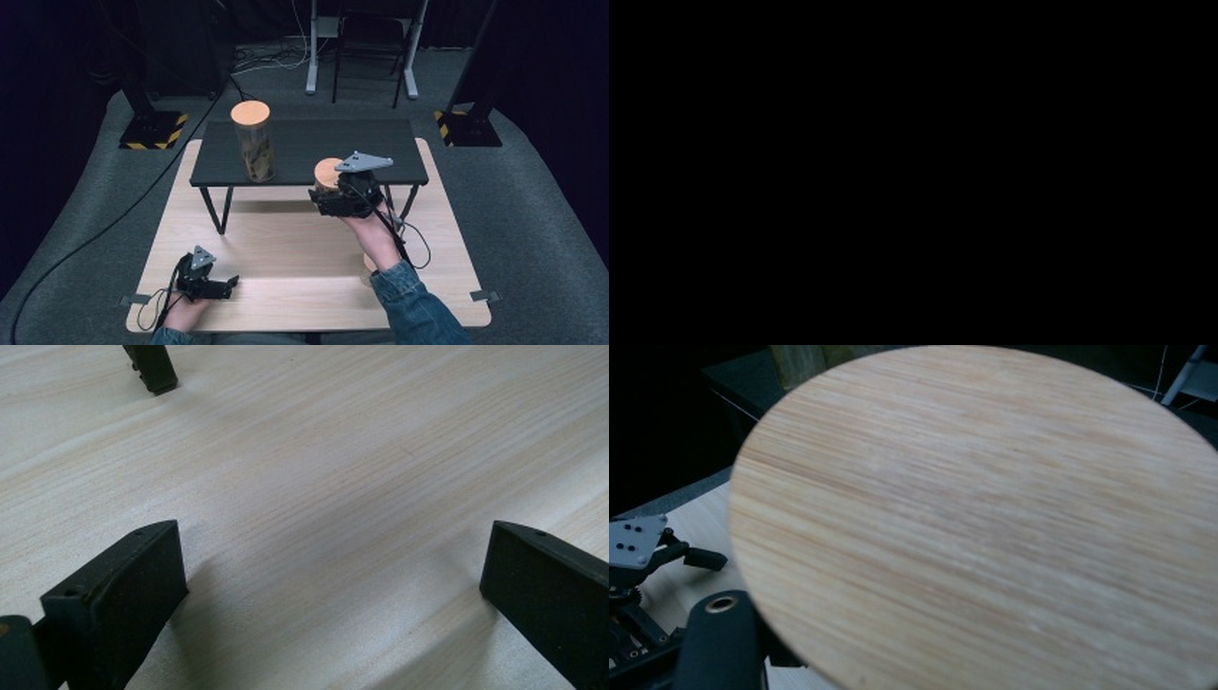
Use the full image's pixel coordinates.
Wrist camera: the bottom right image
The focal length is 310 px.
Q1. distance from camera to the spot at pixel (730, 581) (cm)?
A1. About 36.9 cm.

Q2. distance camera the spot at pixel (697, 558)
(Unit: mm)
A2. I'd say 353 mm.

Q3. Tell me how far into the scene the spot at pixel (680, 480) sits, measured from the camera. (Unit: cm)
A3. Depth: 123.2 cm.

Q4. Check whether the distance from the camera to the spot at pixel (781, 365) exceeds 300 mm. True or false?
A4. false

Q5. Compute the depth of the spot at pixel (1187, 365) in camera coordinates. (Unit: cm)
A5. Depth: 142.7 cm.

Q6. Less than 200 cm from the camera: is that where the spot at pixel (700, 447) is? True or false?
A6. true

